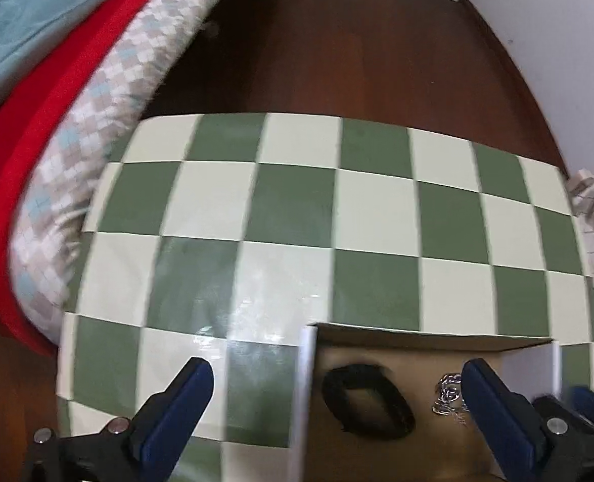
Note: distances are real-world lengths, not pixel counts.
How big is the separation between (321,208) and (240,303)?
0.106 metres

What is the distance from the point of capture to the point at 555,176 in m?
0.302

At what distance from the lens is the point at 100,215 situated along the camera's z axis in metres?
0.267

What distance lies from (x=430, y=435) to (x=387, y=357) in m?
0.078

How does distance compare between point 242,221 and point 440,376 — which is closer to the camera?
point 440,376

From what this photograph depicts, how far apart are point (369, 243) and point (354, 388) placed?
4.73 inches

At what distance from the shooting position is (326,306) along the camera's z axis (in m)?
0.237

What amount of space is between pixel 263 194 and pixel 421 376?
20.5 cm

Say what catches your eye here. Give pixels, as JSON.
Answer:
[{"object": "black band", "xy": [367, 404]}]

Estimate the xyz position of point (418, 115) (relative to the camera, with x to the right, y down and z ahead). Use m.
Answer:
(0.393, -0.432, 0.926)

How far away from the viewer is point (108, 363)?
8.45 inches

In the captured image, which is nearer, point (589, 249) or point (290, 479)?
point (290, 479)

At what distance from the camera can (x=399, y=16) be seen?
4.070ft

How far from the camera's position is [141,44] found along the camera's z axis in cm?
38.3

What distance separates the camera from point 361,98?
94.2 centimetres

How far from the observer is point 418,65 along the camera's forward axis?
1051 millimetres

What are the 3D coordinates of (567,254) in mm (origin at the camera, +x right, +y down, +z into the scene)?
(310, 7, 257)

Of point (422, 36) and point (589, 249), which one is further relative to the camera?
point (422, 36)
